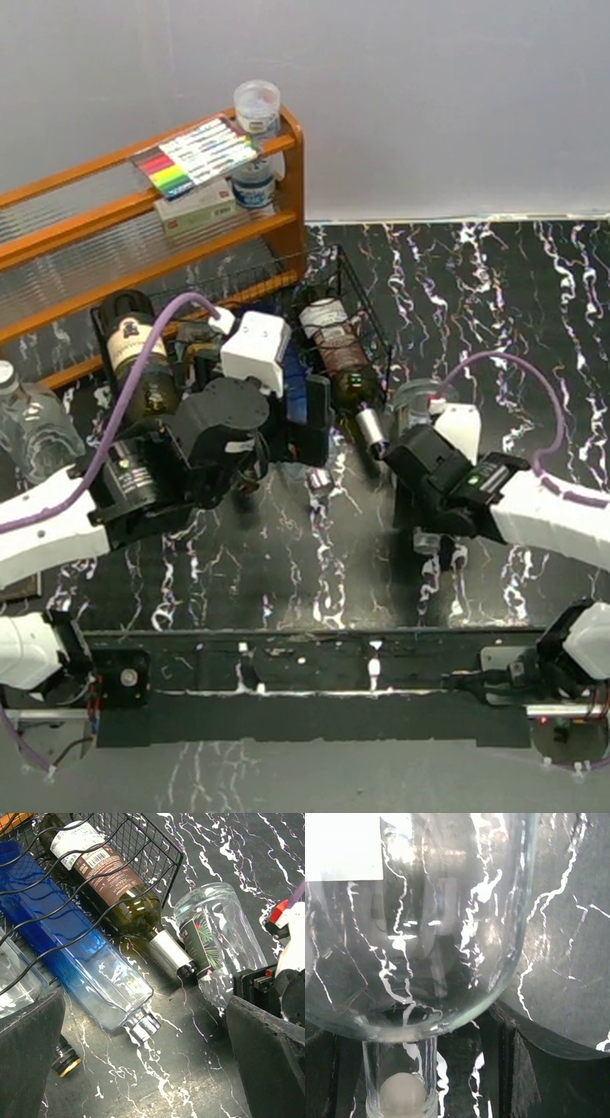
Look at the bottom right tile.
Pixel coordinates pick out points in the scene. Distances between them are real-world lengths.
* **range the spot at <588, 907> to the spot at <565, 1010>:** 6.1 centimetres
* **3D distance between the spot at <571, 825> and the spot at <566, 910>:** 4.1 centimetres
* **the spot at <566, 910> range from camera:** 15.0 centimetres
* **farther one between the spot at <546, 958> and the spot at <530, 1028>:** the spot at <546, 958>
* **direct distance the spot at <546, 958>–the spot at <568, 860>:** 5.1 centimetres
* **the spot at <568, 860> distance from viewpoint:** 14.2 centimetres
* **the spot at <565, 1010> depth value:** 16.9 centimetres
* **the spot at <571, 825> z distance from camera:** 13.7 centimetres
